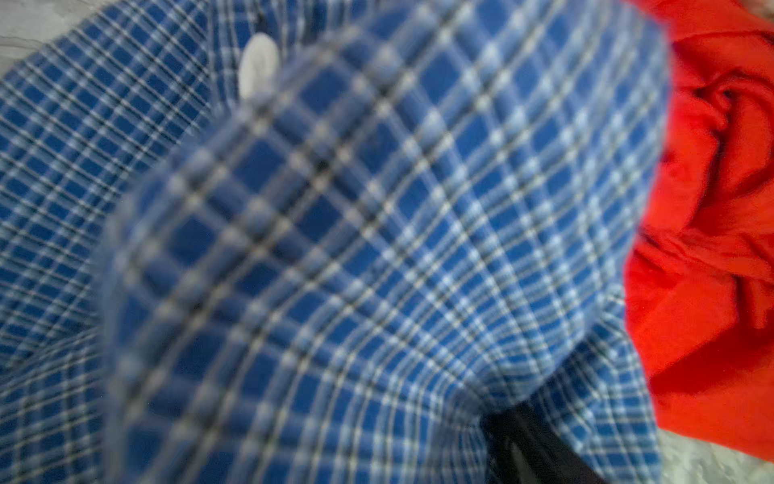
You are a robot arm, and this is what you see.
TCP to the red cloth at (x=700, y=271) along tool axis	0.066 metres
the red cloth at (x=700, y=271) horizontal offset from tool tip	0.180 metres to the right
